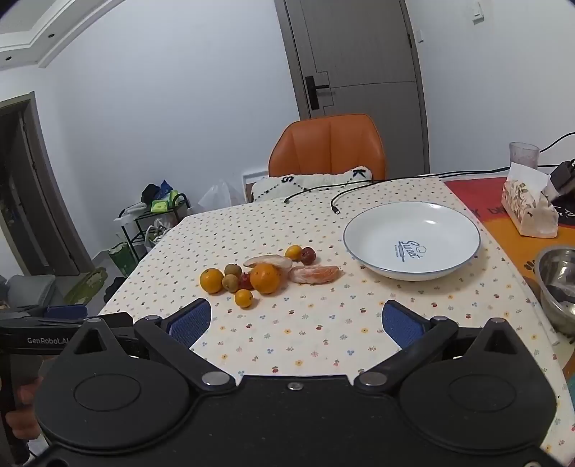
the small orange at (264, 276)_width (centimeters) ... 4.4
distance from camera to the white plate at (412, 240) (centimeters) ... 40.6
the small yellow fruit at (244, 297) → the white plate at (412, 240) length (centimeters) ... 27.4
